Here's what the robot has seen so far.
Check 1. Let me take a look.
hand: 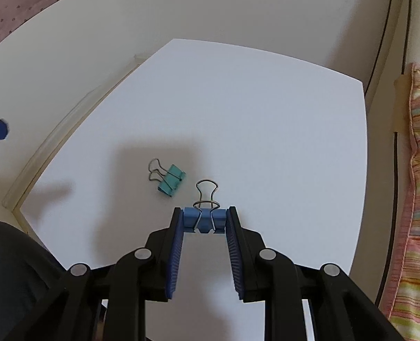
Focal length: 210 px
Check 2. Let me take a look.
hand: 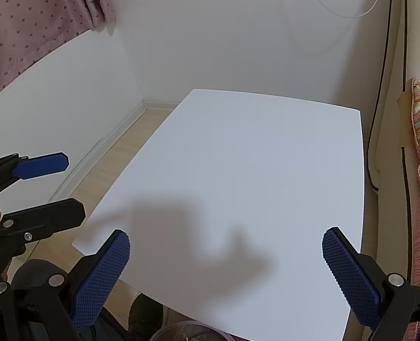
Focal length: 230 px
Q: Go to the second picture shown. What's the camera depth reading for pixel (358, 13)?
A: 22 inches
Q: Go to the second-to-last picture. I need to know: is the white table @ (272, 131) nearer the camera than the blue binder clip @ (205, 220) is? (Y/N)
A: N
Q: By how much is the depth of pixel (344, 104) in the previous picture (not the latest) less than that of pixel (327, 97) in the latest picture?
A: 25 inches
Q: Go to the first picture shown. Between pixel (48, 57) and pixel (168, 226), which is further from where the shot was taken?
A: pixel (48, 57)
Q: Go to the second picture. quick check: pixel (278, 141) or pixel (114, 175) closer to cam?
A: pixel (278, 141)
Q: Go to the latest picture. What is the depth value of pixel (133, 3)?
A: 35 inches
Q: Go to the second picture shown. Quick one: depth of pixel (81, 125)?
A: 42 inches
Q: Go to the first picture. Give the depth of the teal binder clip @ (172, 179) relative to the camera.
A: 8 inches
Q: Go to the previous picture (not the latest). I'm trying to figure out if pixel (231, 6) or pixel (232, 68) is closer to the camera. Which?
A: pixel (232, 68)
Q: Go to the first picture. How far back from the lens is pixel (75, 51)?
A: 31 inches
